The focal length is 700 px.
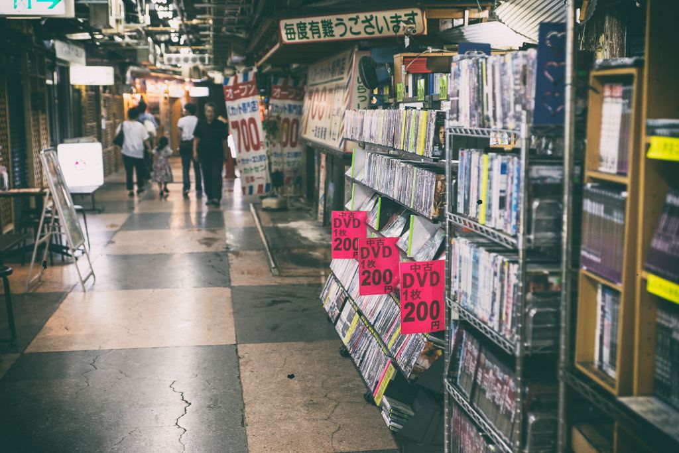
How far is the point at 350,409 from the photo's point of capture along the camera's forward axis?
5.04 m

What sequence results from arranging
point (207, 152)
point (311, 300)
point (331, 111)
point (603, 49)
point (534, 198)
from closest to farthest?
1. point (534, 198)
2. point (603, 49)
3. point (311, 300)
4. point (331, 111)
5. point (207, 152)

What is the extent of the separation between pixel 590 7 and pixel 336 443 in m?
3.67

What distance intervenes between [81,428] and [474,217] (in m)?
3.07

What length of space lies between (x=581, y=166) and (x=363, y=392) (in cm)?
299

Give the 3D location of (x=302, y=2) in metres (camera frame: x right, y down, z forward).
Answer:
(-0.59, -3.58, 11.23)

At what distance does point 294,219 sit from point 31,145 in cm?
507

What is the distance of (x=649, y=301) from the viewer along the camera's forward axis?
8.09 ft

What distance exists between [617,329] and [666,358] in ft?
0.72

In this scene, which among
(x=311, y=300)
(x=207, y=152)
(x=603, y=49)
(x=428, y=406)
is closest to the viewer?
(x=428, y=406)

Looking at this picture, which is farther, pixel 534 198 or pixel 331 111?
pixel 331 111

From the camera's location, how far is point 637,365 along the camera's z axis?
2.50 metres

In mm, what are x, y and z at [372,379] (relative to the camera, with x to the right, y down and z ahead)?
(237, 1101, 5055)

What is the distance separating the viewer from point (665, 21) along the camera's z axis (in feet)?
8.05

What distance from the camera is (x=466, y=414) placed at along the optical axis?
3.61m

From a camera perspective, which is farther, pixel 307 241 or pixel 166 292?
pixel 307 241

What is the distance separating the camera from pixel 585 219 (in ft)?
8.93

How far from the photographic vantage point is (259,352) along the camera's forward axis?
617 centimetres

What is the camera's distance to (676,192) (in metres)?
2.33

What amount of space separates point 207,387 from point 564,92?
3701 mm

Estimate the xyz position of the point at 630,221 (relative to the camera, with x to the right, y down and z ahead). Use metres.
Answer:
(1.03, -0.02, 2.47)

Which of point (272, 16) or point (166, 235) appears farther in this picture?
point (166, 235)

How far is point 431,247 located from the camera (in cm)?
444
